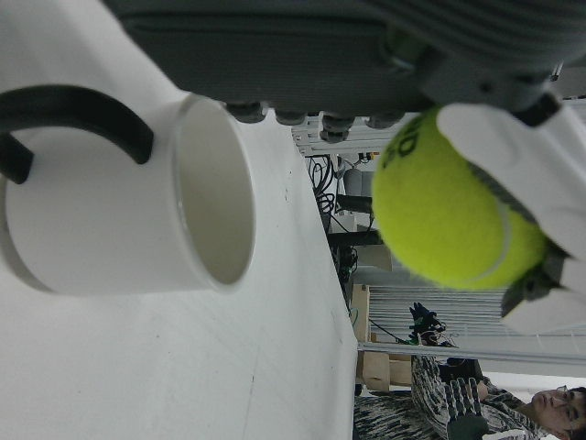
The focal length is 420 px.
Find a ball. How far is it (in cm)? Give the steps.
Location: (446, 226)
Edges: (387, 146), (504, 286)
Size in the image = sqrt((504 - 387)**2 + (286 - 146)**2) = 182 px
True size ~ 5.6 cm
Distance from the camera = focal length * true size / size in the image = 420 * 5.6 / 182 = 12.9 cm
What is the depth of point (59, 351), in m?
0.22
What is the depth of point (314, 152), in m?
0.77
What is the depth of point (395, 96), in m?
0.10
